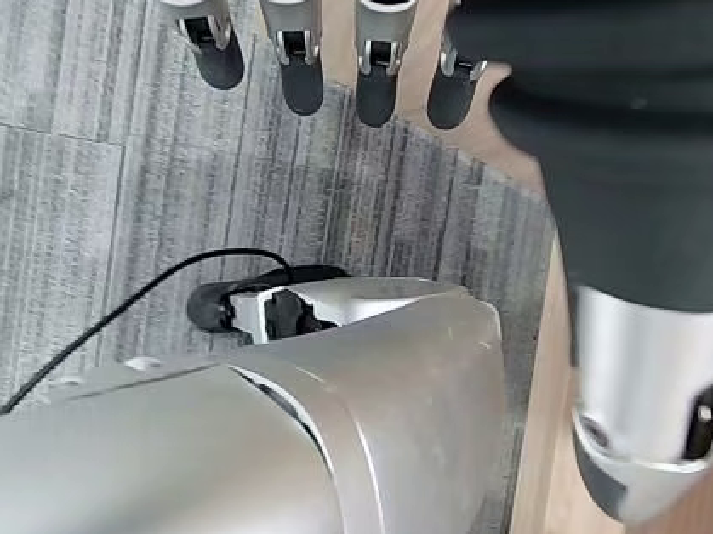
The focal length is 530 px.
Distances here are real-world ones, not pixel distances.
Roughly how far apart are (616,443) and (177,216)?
54.5 centimetres

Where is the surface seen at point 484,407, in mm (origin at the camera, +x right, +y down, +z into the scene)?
(54, 59, 229)

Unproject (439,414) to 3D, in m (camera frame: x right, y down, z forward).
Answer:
(0.030, 0.052, 0.192)

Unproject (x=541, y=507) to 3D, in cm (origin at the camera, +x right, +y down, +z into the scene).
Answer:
(21.8, 28.4, 64.8)

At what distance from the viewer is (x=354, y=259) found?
2.035ft

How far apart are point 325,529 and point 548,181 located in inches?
4.09

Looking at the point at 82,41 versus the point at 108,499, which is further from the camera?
the point at 82,41

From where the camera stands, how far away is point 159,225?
0.561 m

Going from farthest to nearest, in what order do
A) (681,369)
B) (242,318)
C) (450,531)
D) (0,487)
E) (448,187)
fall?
(448,187)
(242,318)
(450,531)
(0,487)
(681,369)

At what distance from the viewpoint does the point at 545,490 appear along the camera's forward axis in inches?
25.38

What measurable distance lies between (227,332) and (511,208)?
0.375 metres

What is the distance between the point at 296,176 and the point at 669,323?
55.0cm

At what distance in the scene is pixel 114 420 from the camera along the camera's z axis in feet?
0.397

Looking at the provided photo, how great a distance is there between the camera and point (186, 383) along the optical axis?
0.462ft

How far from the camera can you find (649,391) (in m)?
0.070

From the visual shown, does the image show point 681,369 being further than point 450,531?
No

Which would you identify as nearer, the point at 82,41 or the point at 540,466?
the point at 82,41

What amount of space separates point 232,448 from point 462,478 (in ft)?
0.352

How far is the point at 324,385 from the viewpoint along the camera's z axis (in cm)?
15.5

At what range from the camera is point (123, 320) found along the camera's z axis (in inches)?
22.20

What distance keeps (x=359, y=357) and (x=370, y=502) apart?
0.159 ft

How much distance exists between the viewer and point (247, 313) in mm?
490

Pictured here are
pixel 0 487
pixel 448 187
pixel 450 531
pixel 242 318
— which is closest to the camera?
pixel 0 487
